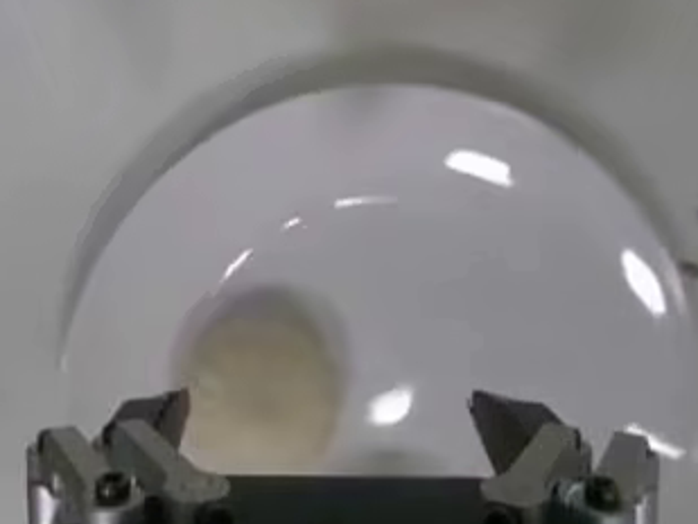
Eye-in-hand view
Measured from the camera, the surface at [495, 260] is 0.36 metres away.
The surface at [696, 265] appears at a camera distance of 0.37 metres.
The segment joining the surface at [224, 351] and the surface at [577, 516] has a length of 0.22 metres.
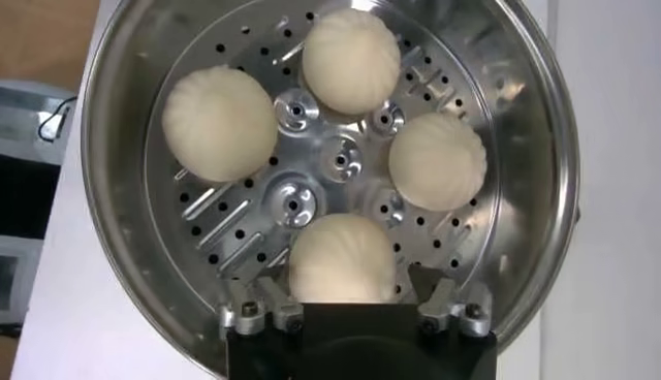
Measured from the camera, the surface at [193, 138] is 0.20 metres away.
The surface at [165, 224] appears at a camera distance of 0.25 metres.
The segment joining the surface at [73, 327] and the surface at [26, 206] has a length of 0.55 metres.
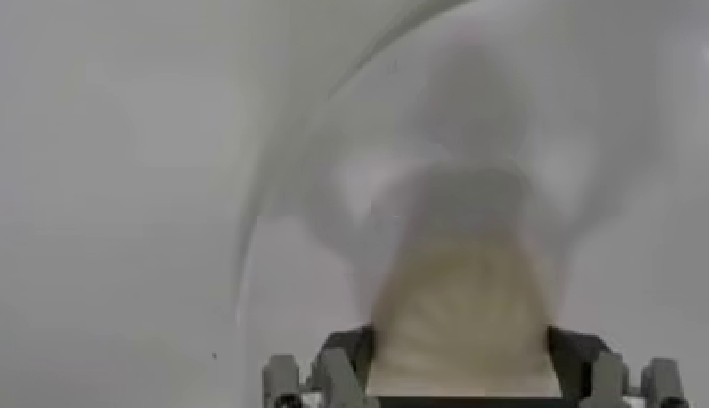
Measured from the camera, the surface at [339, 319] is 0.27 metres away.
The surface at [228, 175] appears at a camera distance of 0.27 metres.
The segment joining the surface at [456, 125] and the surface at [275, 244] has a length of 0.10 metres.
